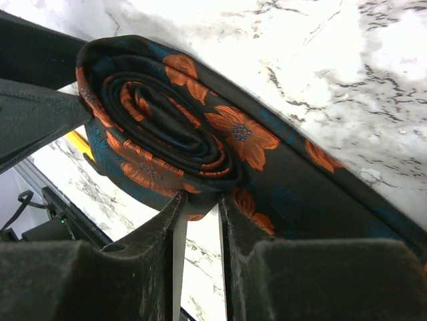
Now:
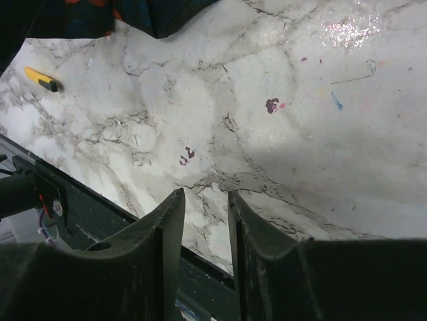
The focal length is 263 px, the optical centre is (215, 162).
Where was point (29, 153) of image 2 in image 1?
[63, 195]
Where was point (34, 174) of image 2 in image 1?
[70, 222]
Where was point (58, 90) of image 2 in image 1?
hidden
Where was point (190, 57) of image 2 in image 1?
hidden
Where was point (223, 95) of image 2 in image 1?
out of view
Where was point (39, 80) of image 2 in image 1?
[84, 154]
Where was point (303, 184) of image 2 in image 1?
out of view
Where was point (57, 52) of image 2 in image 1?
hidden
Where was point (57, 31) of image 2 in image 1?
moved
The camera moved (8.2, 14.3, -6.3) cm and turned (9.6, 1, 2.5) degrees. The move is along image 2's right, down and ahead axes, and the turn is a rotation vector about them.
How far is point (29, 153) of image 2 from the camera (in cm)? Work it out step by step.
Same point in image 1: (63, 195)
Lens distortion: small
Without the rotation = (63, 195) rotated by (-9.6, -1, -2.5) degrees = (53, 249)
Disparity in y = 249 - 153 = 96 px
Pixels from centre = 249 - 162 = 87 px
Depth = (focal length × move down - pixels from centre × move ahead) / disparity = (263 × 14.3 - 87 × (-6.3)) / 96 = (3760.9 - (-548.1)) / 96 = 4309 / 96 = 44.9 cm
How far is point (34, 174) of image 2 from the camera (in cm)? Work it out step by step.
Same point in image 1: (70, 222)
Lens distortion: small
Without the rotation = (70, 222) rotated by (-9.6, -1, -2.5) degrees = (59, 279)
Disparity in y = 279 - 174 = 105 px
Pixels from centre = 279 - 162 = 117 px
Depth = (focal length × move down - pixels from centre × move ahead) / disparity = (263 × 14.3 - 117 × (-6.3)) / 105 = (3760.9 - (-737.1)) / 105 = 4498 / 105 = 42.8 cm
